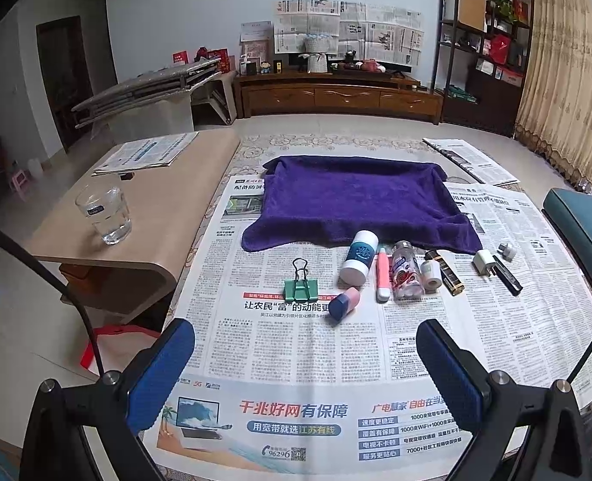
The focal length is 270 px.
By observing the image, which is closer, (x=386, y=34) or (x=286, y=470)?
(x=286, y=470)

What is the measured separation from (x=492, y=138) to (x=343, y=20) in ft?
5.850

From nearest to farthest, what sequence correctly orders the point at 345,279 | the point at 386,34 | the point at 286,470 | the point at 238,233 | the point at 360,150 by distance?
1. the point at 286,470
2. the point at 345,279
3. the point at 238,233
4. the point at 360,150
5. the point at 386,34

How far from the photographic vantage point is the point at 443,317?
0.975 ft

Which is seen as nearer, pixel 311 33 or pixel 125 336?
pixel 125 336

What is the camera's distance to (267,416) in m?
0.228

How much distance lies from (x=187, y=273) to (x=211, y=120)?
216.9 cm

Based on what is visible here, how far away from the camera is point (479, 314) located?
292 mm

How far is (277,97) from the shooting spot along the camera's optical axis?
2003mm

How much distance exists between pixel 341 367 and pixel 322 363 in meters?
0.022

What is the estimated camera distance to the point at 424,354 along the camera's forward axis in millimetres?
93

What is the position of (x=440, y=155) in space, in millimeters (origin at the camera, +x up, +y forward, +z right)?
(239, 635, 398)

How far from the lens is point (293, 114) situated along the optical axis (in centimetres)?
212.4

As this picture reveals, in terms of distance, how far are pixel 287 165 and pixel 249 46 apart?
2277 mm

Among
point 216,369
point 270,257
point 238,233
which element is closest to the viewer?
point 216,369

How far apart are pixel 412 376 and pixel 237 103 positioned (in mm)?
2323

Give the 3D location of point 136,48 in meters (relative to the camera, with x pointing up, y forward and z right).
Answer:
(2.010, 1.852, -1.687)

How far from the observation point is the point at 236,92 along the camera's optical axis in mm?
1973

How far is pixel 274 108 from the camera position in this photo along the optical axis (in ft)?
6.845

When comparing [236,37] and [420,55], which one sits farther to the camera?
[236,37]

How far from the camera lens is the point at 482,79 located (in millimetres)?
1758

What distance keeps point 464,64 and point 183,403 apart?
3.190 m

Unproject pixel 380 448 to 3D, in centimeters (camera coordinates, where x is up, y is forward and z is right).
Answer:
(-20.6, 19.4, 8.2)
